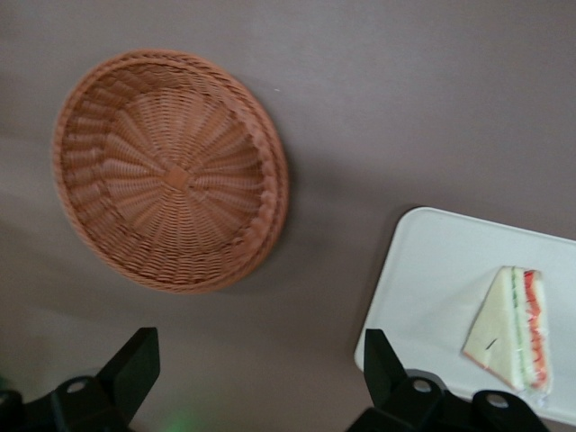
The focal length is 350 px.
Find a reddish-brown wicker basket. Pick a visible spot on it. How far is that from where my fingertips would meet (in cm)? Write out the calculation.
Where the fingertips would meet: at (264, 332), depth: about 16.3 cm
Reddish-brown wicker basket: at (171, 171), depth: about 45.0 cm
Forward = object depth - fingertip depth = 45.0 - 16.3 = 28.7 cm
Right of the fingertips: about -14.1 cm
Down from the fingertips: about -11.6 cm
Total distance = sqrt(forward^2 + right^2 + down^2) = sqrt(28.7^2 + (-14.1)^2 + (-11.6)^2) = 34.0 cm
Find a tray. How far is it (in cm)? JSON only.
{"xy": [446, 256], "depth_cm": 45.6}
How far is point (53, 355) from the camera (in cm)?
59.2
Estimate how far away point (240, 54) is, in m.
0.412
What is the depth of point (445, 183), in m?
0.430
